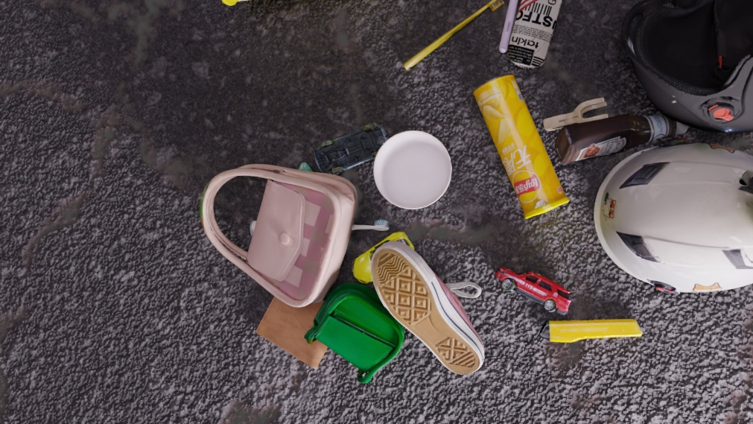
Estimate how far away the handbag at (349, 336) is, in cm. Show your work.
Edge pixels: (324, 300), (396, 356)
Real span across the view ≈ 13.7 cm
Apparent span = √((396 − 324)² + (356 − 300)²) = 91 px
Focal length ≈ 680 px
Distance = focal length × real span / apparent span = 680 × 13.7 / 91 = 102.4 cm
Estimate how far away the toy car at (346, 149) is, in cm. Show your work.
Edge pixels: (316, 163), (387, 135)
Real span across the view ≈ 12.1 cm
Apparent span = √((387 − 316)² + (163 − 135)²) = 76 px
Distance = focal length × real span / apparent span = 680 × 12.1 / 76 = 108.3 cm
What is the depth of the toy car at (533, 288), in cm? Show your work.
Edge pixels: (497, 270), (569, 305)
Real span across the view ≈ 12.1 cm
Apparent span = √((569 − 497)² + (305 − 270)²) = 80 px
Distance = focal length × real span / apparent span = 680 × 12.1 / 80 = 102.8 cm
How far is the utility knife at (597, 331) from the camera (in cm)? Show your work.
Edge pixels: (540, 332), (641, 330)
Real span across the view ≈ 15.2 cm
Apparent span = √((641 − 540)² + (332 − 330)²) = 101 px
Distance = focal length × real span / apparent span = 680 × 15.2 / 101 = 102.3 cm
